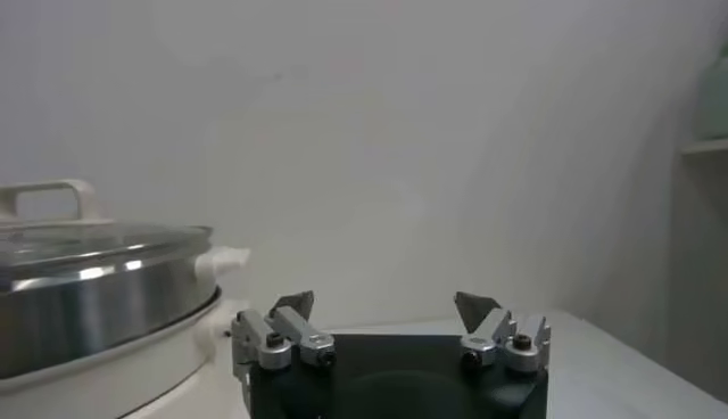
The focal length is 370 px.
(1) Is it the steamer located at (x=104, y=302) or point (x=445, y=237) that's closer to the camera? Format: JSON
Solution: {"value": "steamer located at (x=104, y=302)"}
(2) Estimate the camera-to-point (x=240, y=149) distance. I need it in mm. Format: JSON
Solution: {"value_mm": 669}
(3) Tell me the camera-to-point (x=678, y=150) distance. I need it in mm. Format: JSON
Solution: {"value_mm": 691}
